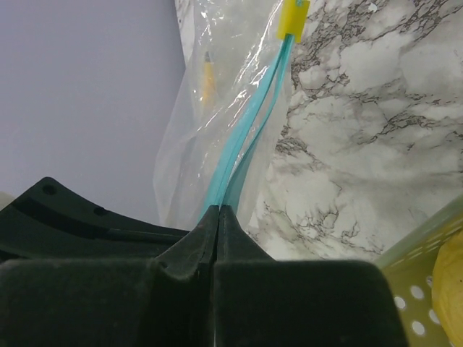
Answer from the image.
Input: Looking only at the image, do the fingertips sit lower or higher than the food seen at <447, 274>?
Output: higher
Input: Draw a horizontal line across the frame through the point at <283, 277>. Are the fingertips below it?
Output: no
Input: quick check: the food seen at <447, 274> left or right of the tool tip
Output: right
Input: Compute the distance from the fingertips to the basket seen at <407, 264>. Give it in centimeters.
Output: 11.7
